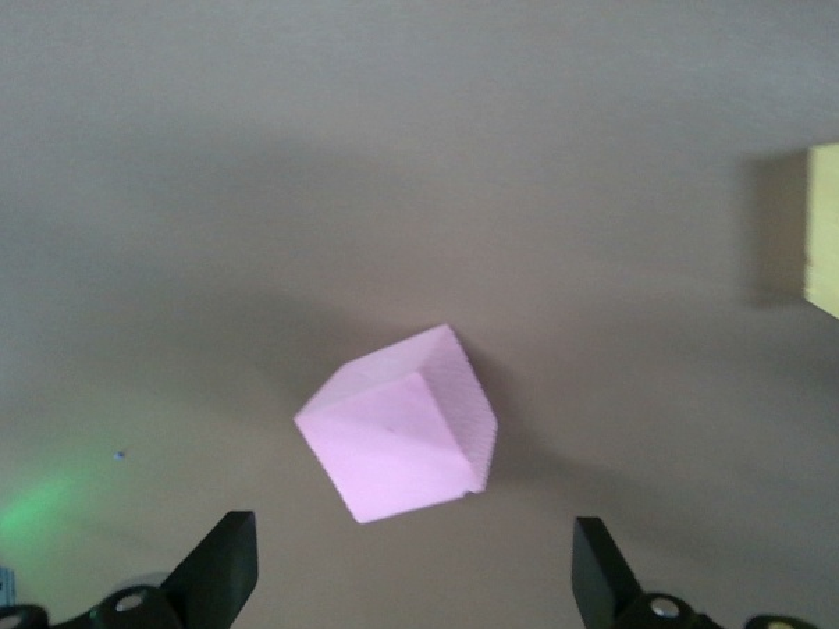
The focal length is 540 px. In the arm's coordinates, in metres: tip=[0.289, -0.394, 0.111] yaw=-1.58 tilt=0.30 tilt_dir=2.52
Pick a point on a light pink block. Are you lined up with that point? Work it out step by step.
Light pink block: at (400, 427)
Spot straight below the gripper: (451, 441)
Error right in the picture ≈ -0.022 m
Error up in the picture ≈ 0.005 m
Picture right, in the arm's axes = (cos(yaw), sin(yaw)) = (cos(-1.58), sin(-1.58)) = (-0.009, -1.000)
Picture up, in the arm's axes = (-sin(yaw), cos(yaw)) = (1.000, -0.009)
Move = error right * picture right + error up * picture up = -0.022 * (-0.009, -1.000) + 0.005 * (1.000, -0.009) = (0.005, 0.022) m
New position = tip + move = (0.289, -0.394) + (0.005, 0.022) = (0.294, -0.372) m
Length of the move = sqrt(0.005^2 + 0.022^2) = 0.023 m
Lined up (within 0.02 m)? 0.023 >= 0.02, so no
